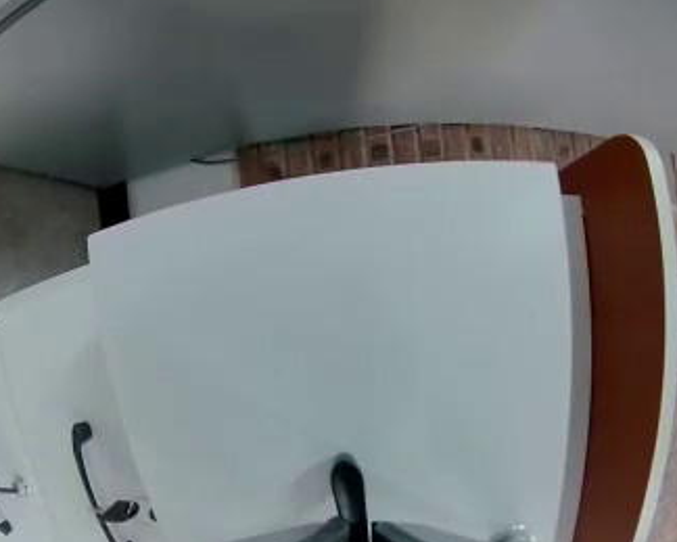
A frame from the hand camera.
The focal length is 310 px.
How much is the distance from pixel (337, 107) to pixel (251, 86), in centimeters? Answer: About 17 centimeters apart.
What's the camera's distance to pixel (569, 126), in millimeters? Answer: Somewhere near 645 millimeters.
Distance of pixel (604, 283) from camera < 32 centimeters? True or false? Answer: true
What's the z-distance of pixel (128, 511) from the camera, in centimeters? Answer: The camera is 14 centimeters from pixel (128, 511).
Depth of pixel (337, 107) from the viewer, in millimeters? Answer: 586 millimeters, roughly.
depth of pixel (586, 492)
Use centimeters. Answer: The depth is 15 centimeters.
